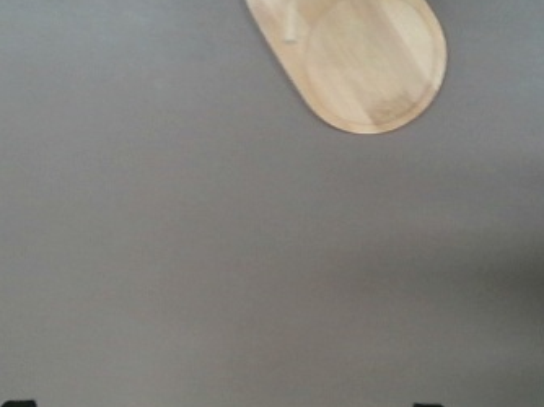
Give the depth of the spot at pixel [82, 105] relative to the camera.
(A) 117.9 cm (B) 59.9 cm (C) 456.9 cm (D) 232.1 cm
B
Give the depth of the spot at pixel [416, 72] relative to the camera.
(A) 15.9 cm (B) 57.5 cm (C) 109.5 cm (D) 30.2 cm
B
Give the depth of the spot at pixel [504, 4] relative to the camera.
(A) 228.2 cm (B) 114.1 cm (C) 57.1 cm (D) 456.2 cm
C
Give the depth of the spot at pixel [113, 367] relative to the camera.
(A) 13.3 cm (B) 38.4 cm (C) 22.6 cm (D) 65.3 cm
D
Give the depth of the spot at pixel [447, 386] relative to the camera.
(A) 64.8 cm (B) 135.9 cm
A
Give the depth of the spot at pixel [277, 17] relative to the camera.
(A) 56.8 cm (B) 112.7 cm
A
